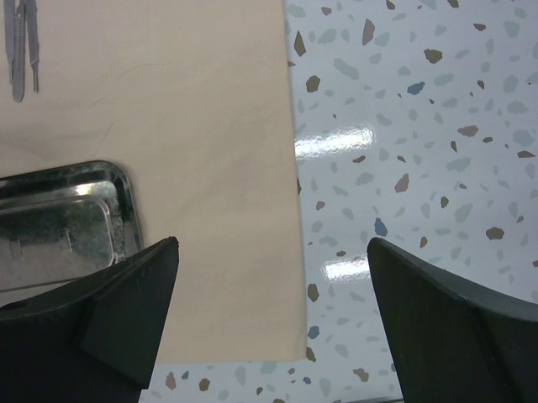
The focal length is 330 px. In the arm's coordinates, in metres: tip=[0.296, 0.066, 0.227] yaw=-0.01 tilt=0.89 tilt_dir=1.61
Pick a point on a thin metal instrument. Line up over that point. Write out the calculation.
Thin metal instrument: pixel (32, 14)
Spot straight below the gripper: (287, 224)
Gap right in the picture ≈ -0.281 m
Gap up in the picture ≈ 0.234 m
Picture right, in the arm's axes = (cos(yaw), sin(yaw)) = (cos(-0.01), sin(-0.01)) = (1.000, -0.010)
Picture up, in the arm's axes = (-sin(yaw), cos(yaw)) = (0.010, 1.000)
Move = gap right × picture right + gap up × picture up = -0.281 × (1.000, -0.010) + 0.234 × (0.010, 1.000) = (-0.279, 0.237) m
New position = tip + move = (0.296, 0.066) + (-0.279, 0.237) = (0.017, 0.303) m
Distance to move = √((-0.279)² + 0.237²) = 0.366 m
Lined up already (within 0.02 m)? 0.366 ≥ 0.02, so no
